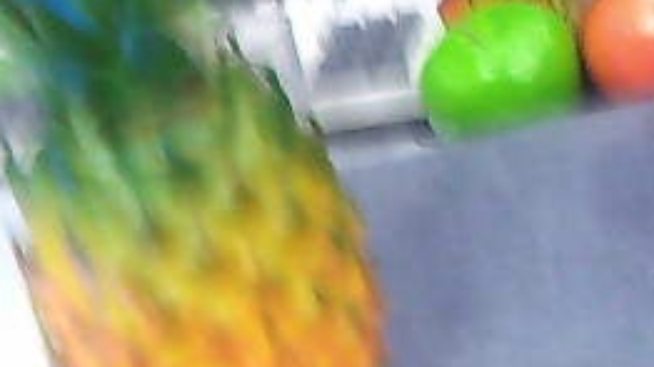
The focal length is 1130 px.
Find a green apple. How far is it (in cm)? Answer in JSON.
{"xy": [505, 68], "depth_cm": 52.8}
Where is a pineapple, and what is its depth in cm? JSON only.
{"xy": [193, 258], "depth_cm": 30.0}
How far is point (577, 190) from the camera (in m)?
0.459
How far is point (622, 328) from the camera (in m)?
0.380
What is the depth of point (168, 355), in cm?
30.8
